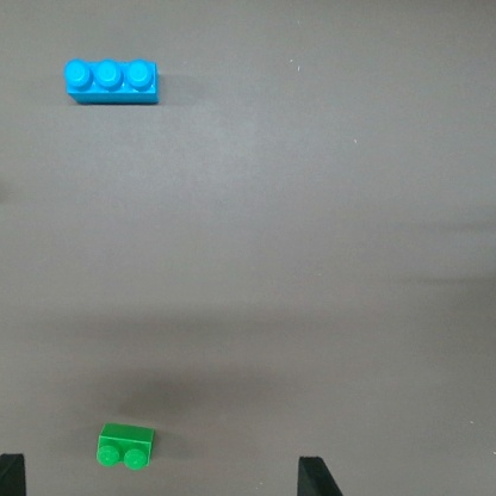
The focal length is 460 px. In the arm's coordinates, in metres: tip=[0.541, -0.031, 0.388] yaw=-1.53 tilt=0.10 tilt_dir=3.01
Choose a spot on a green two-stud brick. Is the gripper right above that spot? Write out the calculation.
Green two-stud brick: pixel (126, 444)
Going straight down, the gripper lands at: (190, 283)
Gap right in the image ~ -0.076 m
Gap up in the image ~ -0.182 m
Image right, in the arm's axes = (cos(yaw), sin(yaw)) = (cos(-1.53), sin(-1.53)) = (0.041, -0.999)
Image up, in the arm's axes = (-sin(yaw), cos(yaw)) = (0.999, 0.041)
Move = gap right * image right + gap up * image up = -0.076 * (0.041, -0.999) + (-0.182) * (0.999, 0.041) = (-0.185, 0.068) m
Goal = tip + move = (0.541, -0.031) + (-0.185, 0.068) = (0.356, 0.037) m
Length of the move = sqrt((-0.185)**2 + 0.068**2) = 0.197 m
Lined up (within 0.02 m)? 0.197 >= 0.02, so no
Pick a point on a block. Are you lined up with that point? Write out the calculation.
Block: pixel (95, 82)
Going straight down, the gripper lands at: (190, 283)
Gap right in the image ~ -0.093 m
Gap up in the image ~ 0.218 m
Image right, in the arm's axes = (cos(yaw), sin(yaw)) = (cos(-1.53), sin(-1.53)) = (0.041, -0.999)
Image up, in the arm's axes = (-sin(yaw), cos(yaw)) = (0.999, 0.041)
Move = gap right * image right + gap up * image up = -0.093 * (0.041, -0.999) + 0.218 * (0.999, 0.041) = (0.214, 0.102) m
Goal = tip + move = (0.541, -0.031) + (0.214, 0.102) = (0.755, 0.071) m
Length of the move = sqrt(0.214**2 + 0.102**2) = 0.237 m
Lined up (within 0.02 m)? 0.237 >= 0.02, so no
